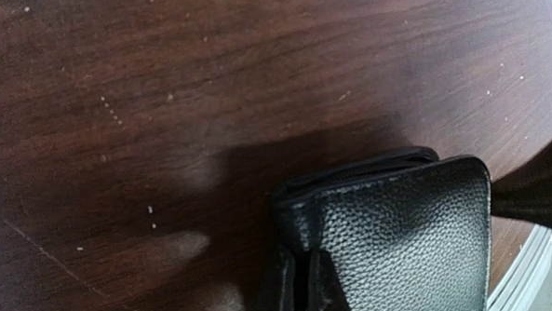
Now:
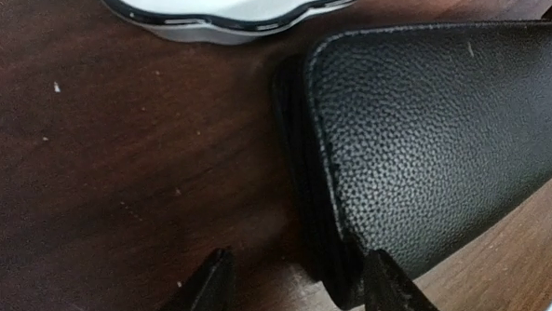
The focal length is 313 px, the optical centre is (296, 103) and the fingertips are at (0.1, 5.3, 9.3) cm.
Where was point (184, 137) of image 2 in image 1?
[189, 40]
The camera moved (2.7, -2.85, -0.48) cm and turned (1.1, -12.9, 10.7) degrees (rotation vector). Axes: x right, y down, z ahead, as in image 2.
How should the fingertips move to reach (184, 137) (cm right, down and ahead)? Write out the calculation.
In image 1: (189, 40)
Lens distortion: small
Without the rotation = (189, 40) rotated by (-1.1, 12.9, -10.7) degrees = (255, 63)
Disparity in y = 63 - 137 = -74 px
Pixels from centre = 63 - 103 = -40 px
Depth = (focal length · move down - pixels from centre · move ahead) / disparity = (313 · (-2.85) - (-40) · (-0.48)) / (-74) = (-892.05 - 19.2) / (-74) = -911.25 / (-74) = 12.3 cm
Right of the camera ≈ -4.6 cm
Down from the camera ≈ 1.4 cm
From the fingertips = (right, down, depth) - fingertips = (-4.6, 1.4, 12.3) - (0.1, 5.3, 9.3) = (-4.7, -3.9, 3.0) cm
Between the fingers? no
